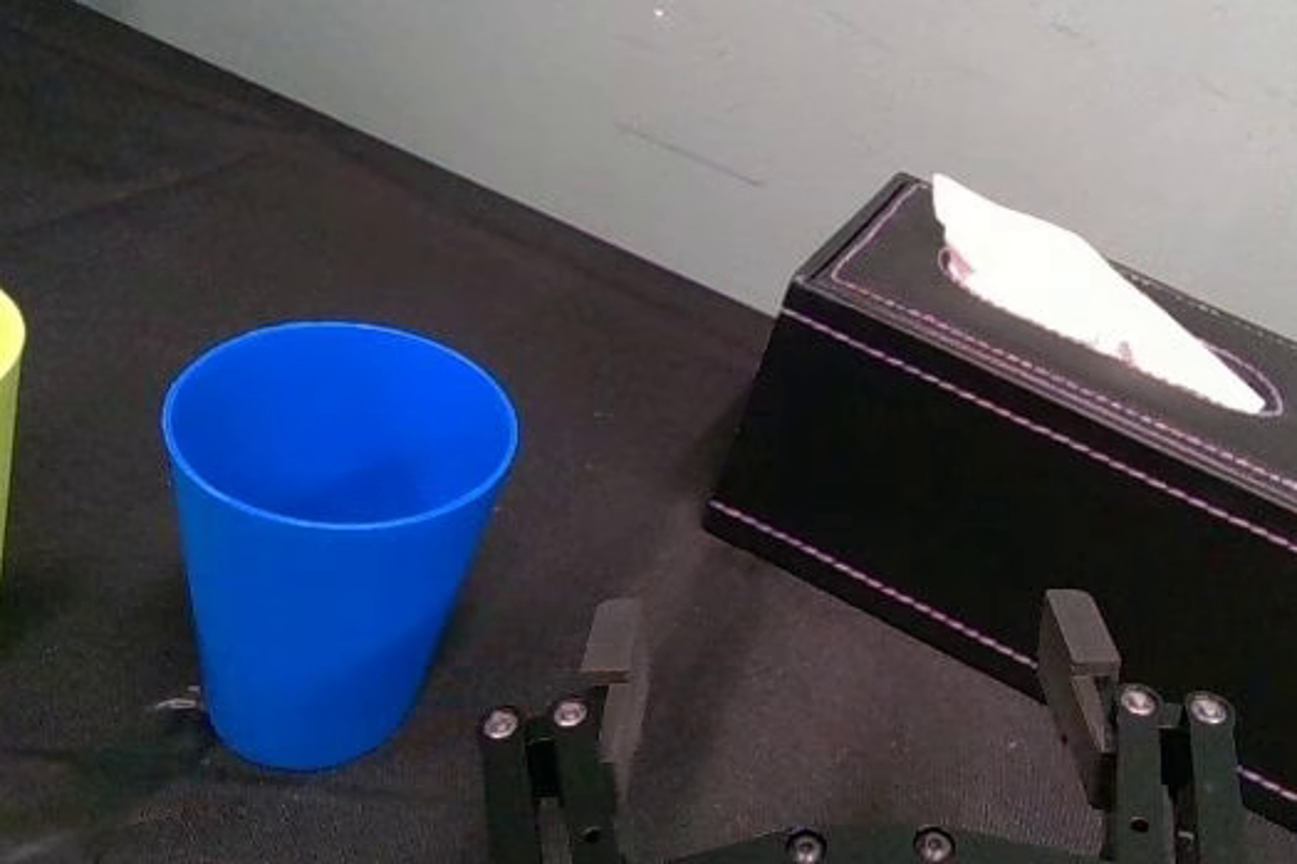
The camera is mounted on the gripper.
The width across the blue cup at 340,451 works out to 5.5 cm.
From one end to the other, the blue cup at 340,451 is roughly 9.4 cm.
